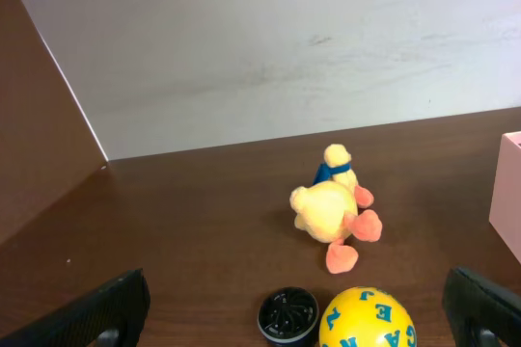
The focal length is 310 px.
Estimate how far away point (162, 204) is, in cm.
50.1
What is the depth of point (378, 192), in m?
0.420
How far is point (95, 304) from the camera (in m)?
0.072
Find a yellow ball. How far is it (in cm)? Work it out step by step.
Location: (367, 321)
Opposite edges: (322, 317), (409, 317)
Apparent span = 409 − 322 = 87 px
Actual span ≈ 6.0 cm
Distance from the camera = focal length × actual span ÷ apparent span = 310 × 6.0 ÷ 87 = 21.4 cm
